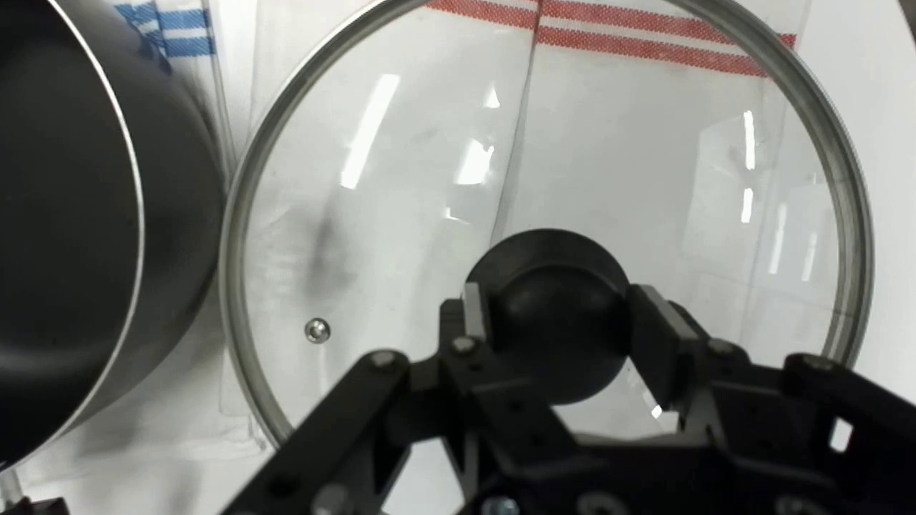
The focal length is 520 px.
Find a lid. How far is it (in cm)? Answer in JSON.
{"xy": [625, 122], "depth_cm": 29.5}
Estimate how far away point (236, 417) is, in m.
0.315
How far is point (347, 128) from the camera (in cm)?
29.4
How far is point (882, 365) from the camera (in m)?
0.313
